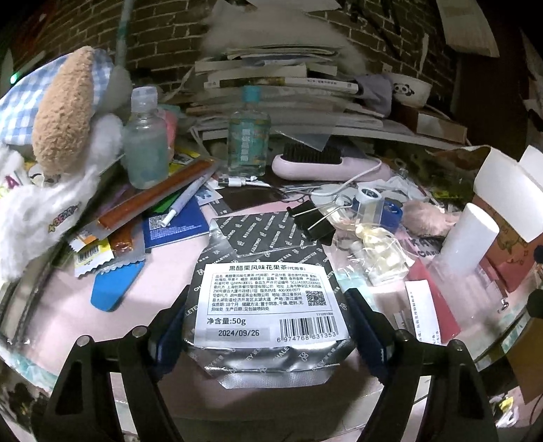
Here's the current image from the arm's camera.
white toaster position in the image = Not visible
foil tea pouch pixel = [269, 295]
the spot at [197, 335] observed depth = 0.080m
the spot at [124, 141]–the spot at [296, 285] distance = 0.200m
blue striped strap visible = N
